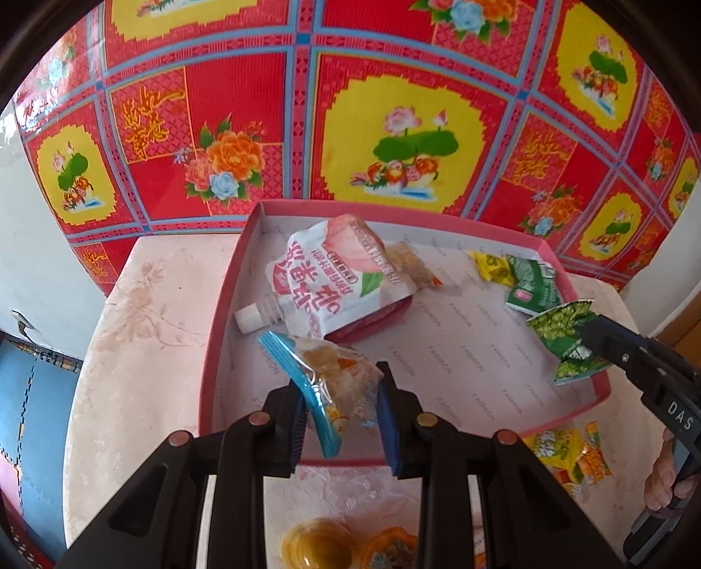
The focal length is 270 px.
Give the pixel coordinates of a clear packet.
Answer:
(337, 386)

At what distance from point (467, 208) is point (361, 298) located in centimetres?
14.0

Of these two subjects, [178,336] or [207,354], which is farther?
[178,336]

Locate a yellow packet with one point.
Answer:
(564, 455)

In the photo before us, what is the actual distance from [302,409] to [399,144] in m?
0.17

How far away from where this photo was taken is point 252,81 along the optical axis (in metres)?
0.11

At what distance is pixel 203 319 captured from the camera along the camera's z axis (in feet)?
0.52

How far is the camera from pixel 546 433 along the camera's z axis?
0.389ft

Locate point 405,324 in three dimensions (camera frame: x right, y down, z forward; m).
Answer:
(0.044, 0.017, 0.172)

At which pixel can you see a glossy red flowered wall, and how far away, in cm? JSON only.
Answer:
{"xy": [245, 82], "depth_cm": 11.4}

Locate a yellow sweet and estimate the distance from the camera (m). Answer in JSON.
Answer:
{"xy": [489, 265], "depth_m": 0.199}

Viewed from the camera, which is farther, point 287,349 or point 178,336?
point 178,336

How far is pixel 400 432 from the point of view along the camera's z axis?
74 millimetres

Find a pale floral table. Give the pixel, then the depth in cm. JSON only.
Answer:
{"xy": [144, 333], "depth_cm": 14.5}

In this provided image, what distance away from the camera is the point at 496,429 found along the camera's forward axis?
0.440 ft

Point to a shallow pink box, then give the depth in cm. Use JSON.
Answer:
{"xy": [228, 314], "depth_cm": 14.1}

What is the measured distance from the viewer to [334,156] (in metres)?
0.16

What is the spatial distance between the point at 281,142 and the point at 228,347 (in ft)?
0.44

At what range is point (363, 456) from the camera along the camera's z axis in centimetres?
12.2

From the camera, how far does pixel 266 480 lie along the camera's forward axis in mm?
109

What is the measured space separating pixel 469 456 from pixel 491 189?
0.20m

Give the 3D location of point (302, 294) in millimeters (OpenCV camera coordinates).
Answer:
(-19, -2, 143)

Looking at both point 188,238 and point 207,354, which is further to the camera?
point 188,238
